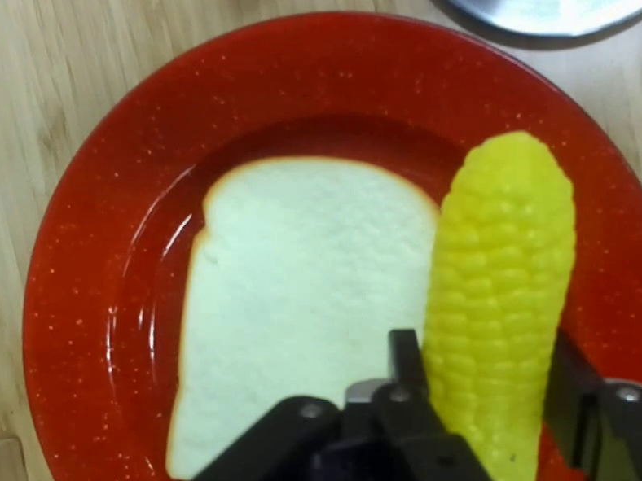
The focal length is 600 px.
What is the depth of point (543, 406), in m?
0.161
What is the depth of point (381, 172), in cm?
21.8
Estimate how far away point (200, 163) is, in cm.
23.5
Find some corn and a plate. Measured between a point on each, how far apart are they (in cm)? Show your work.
Corn: at (503, 247), depth ≈ 14.0 cm
Plate: at (376, 88), depth ≈ 22.0 cm
Gap across the image ≈ 7.1 cm
Depth gap = 22.0 - 14.0 = 8.0 cm
Total distance = √(gap across the image² + depth gap²) = √(7.1² + 8.0²) = 10.7 cm
